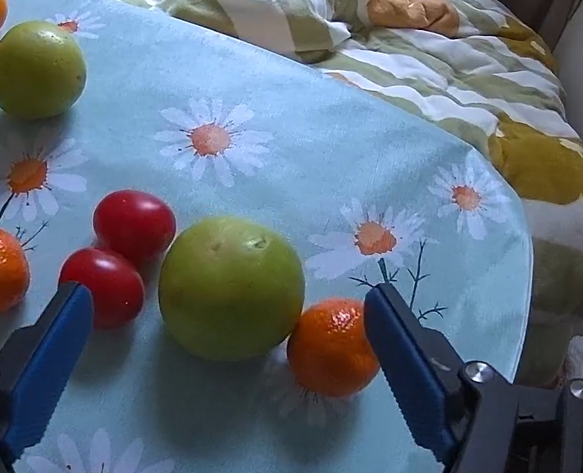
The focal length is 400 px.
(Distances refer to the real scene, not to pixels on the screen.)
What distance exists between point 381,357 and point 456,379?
1.20 inches

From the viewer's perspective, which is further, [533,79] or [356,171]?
[533,79]

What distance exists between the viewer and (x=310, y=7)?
0.51m

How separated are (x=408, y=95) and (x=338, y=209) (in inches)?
15.00

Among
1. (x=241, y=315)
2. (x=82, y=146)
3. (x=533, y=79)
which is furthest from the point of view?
(x=533, y=79)

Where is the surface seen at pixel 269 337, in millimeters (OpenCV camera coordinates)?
(-7, 34, 133)

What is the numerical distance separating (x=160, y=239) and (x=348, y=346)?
83mm

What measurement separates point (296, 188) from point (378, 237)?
48mm

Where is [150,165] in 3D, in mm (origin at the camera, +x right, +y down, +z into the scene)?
(-69, -34, 187)

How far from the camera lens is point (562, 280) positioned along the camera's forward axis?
1.233ft

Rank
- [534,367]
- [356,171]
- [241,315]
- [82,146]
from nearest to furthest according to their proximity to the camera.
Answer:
1. [241,315]
2. [82,146]
3. [356,171]
4. [534,367]

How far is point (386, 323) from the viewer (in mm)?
102

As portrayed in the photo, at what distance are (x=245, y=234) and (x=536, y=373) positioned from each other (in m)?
0.58

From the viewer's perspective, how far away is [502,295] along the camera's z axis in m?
0.18

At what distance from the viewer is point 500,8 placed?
2.894 feet

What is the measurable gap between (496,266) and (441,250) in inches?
1.30

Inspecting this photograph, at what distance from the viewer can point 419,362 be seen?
0.276 feet

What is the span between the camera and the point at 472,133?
462mm

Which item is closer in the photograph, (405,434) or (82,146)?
(405,434)

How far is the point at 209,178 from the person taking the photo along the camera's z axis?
0.19m

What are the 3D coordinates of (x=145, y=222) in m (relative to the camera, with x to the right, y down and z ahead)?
(-0.057, -0.005, 0.150)

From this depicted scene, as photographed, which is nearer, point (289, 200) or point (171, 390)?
point (171, 390)

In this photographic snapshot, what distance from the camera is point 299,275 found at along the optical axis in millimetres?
138
